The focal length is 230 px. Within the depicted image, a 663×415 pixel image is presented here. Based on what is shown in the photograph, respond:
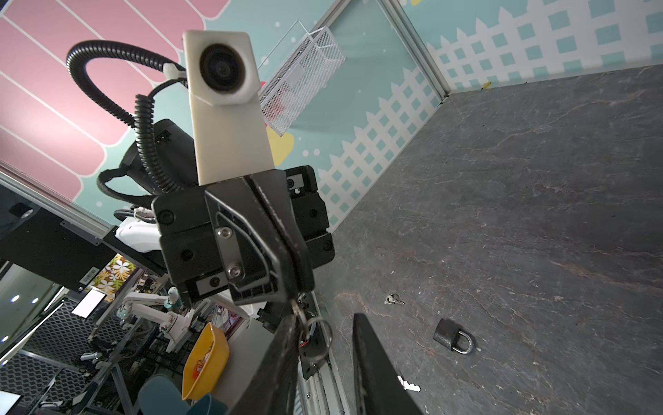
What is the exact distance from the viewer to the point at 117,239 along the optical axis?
37.5cm

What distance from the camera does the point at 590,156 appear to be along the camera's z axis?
1.141 feet

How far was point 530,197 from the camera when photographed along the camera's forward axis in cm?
37.7

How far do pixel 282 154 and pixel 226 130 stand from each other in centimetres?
62.8

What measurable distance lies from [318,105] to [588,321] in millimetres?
701

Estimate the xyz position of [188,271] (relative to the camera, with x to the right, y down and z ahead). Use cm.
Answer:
(-8.0, 3.9, 13.5)

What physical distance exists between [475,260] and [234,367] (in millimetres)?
729

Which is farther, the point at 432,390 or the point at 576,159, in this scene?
the point at 576,159

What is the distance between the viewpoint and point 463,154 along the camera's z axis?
54.5 centimetres

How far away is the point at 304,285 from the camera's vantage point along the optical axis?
0.259ft

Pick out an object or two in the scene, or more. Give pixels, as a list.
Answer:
- key ring (320, 337)

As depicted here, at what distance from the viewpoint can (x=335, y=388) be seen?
43.1cm

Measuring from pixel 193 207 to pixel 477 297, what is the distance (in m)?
0.395

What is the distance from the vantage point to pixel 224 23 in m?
0.622

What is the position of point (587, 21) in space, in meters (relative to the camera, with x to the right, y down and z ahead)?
(0.468, -0.297, 0.415)

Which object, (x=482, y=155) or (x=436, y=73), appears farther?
(x=436, y=73)

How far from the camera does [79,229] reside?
28.52 inches
